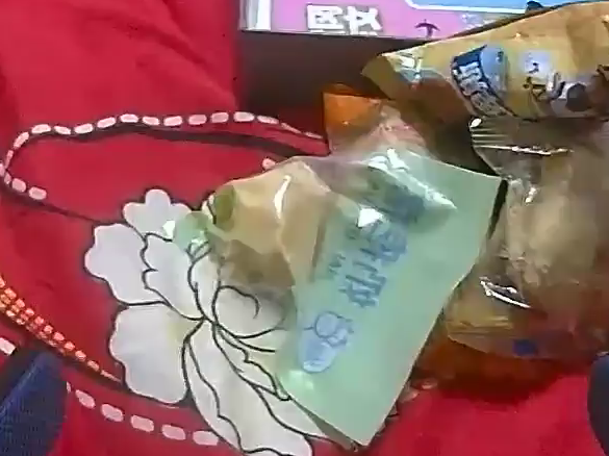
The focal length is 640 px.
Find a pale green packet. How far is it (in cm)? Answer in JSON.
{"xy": [406, 229], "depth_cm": 17.6}
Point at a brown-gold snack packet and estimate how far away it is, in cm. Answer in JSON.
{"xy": [580, 60], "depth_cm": 15.4}
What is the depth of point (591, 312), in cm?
17.0
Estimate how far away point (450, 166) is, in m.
0.176
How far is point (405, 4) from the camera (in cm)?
26.8
